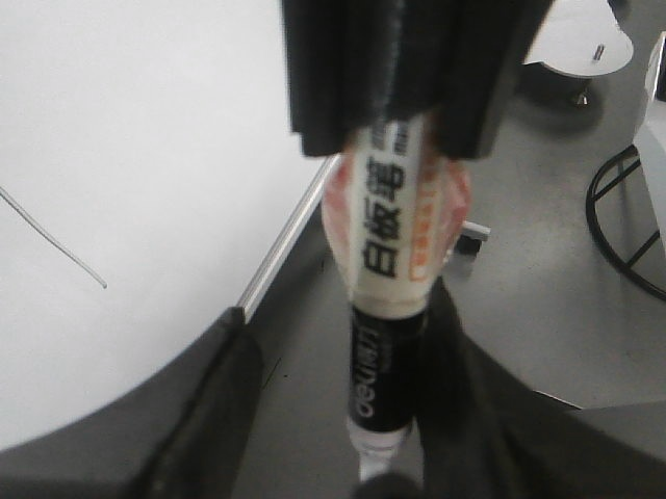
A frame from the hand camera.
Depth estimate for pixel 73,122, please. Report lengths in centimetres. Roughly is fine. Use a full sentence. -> The range from the camera to pixel 73,122 is 32 cm.
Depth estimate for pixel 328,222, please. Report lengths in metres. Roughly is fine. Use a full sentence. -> The distance between the lens and pixel 328,222 is 0.09 m.
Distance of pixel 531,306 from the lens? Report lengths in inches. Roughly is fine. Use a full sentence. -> Pixel 531,306 lies at roughly 45 in from the camera.
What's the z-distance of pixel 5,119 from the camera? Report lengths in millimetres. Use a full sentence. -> Seen from the camera, pixel 5,119 lies at a depth of 288 mm.
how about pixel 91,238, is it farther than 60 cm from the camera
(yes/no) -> No
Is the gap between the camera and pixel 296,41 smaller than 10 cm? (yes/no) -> Yes
